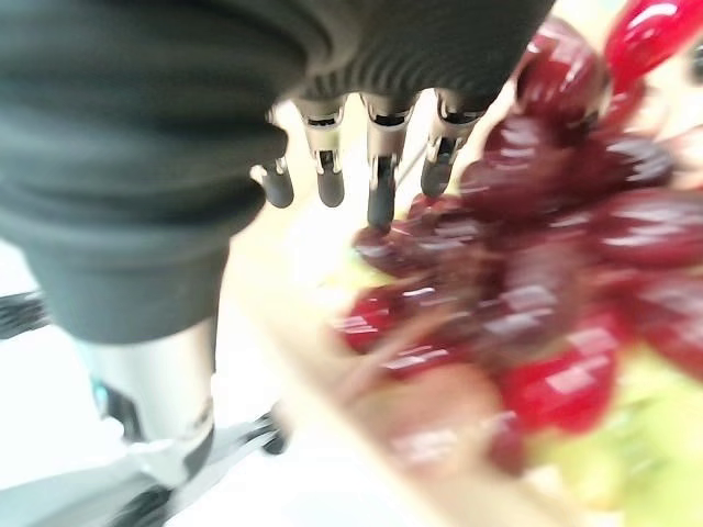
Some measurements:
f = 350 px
Q1. Tell me the distance between the camera and the spot at pixel (466, 24). Use metres. Digits only.
A1. 0.060

Q2. Based on this photo, what's the distance between the spot at pixel (466, 24) and the spot at pixel (517, 230) in metres? Digits only.
A2. 0.089

Q3. Give me the range from the camera to the spot at pixel (517, 230). Use metres. Digits only.
A3. 0.131

Q4. which is nearer, the spot at pixel (645, 318) or the spot at pixel (671, 97)
A4. spot at pixel (645, 318)

Q5. From where this photo was taken, how far away is the spot at pixel (638, 177) in metres? Digits only.
A5. 0.124

